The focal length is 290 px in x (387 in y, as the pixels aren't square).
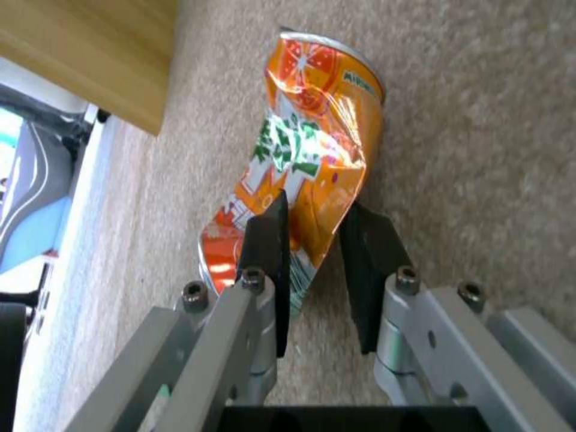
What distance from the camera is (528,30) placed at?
0.102 meters

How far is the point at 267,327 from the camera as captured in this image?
83 millimetres

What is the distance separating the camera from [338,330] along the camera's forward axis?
13.7cm

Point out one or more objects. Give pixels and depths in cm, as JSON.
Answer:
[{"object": "crushed orange drink can", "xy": [299, 162], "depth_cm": 12.7}]

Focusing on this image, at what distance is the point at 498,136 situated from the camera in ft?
0.335

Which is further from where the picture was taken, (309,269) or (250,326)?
(309,269)

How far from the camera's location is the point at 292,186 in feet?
0.424

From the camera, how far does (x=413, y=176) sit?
0.124m

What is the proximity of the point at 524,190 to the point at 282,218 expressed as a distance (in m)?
0.081

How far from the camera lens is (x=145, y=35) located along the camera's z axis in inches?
22.68

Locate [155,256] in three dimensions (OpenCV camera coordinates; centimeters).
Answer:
(-17.4, 4.2, 38.0)

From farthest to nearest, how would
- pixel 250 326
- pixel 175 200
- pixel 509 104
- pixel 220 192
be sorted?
pixel 175 200 > pixel 220 192 > pixel 509 104 > pixel 250 326

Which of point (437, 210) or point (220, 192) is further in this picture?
point (220, 192)

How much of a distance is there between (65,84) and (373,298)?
54.0 centimetres

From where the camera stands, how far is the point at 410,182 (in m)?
0.125

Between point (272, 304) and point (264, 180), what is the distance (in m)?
0.067

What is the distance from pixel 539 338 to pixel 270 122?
0.111 m

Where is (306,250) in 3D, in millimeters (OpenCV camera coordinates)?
(8, 11, 122)
